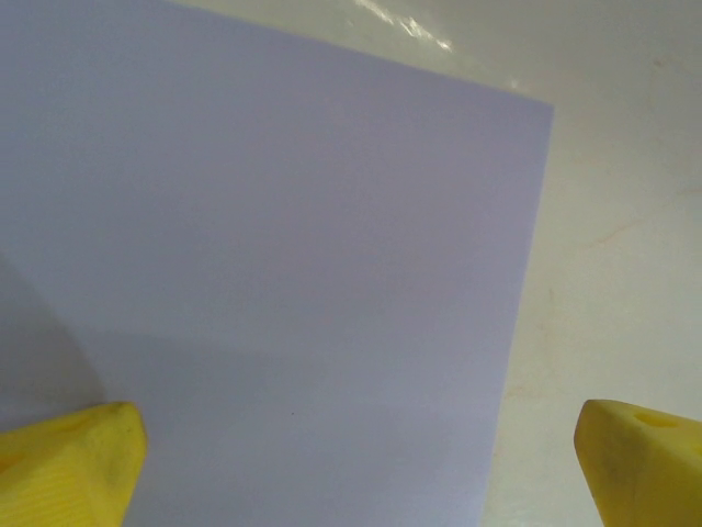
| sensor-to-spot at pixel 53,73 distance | 0.081 m. |
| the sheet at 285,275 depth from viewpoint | 0.103 m. |
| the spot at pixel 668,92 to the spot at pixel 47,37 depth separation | 0.057 m. |
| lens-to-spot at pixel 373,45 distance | 0.101 m. |
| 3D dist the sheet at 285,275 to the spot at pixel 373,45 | 0.058 m. |
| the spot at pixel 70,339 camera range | 0.089 m. |
